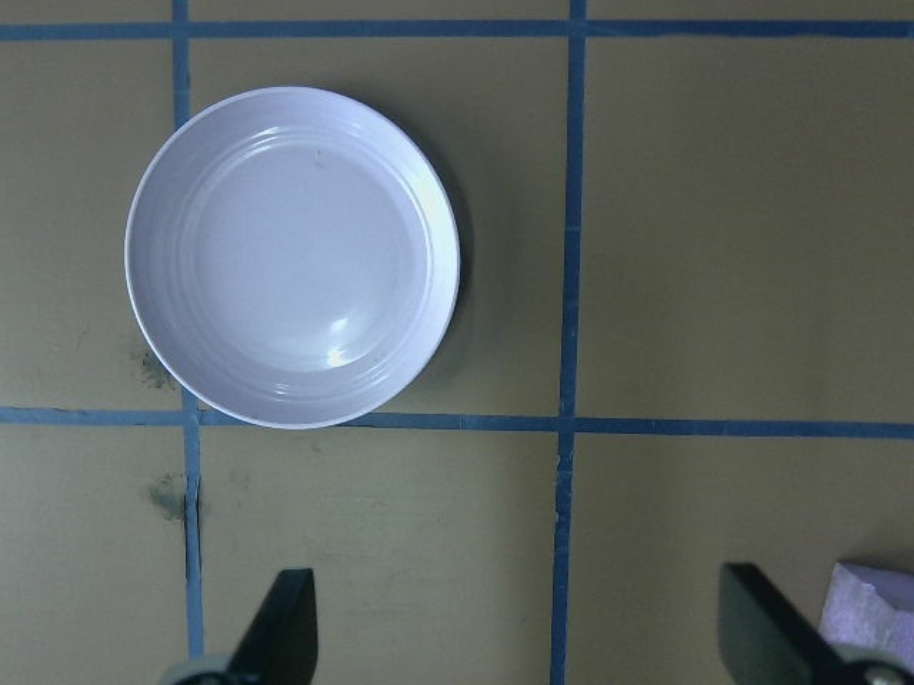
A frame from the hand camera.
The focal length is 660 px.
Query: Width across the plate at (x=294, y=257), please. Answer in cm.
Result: My estimate is 19.8 cm.
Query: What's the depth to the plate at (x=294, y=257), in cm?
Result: It's roughly 41.0 cm from the lens.
